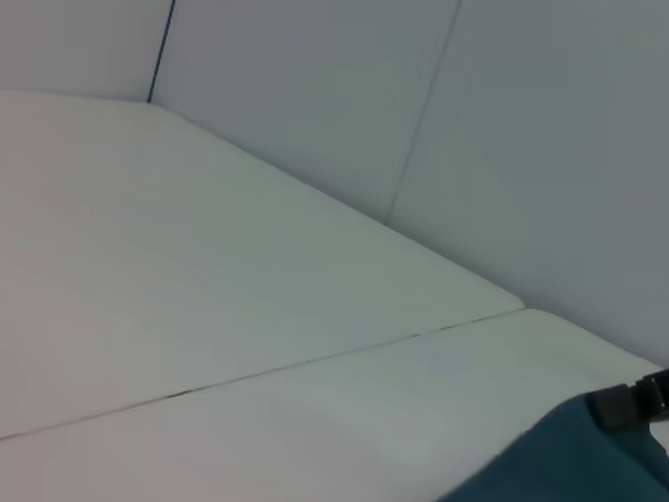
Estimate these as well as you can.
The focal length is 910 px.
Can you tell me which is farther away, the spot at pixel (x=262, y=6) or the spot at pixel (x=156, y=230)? spot at pixel (x=262, y=6)
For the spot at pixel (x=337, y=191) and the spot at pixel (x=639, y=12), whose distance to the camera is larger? spot at pixel (x=337, y=191)
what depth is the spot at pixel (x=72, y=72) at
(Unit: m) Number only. 1.077
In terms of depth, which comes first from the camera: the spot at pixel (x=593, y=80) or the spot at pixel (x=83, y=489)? spot at pixel (x=83, y=489)
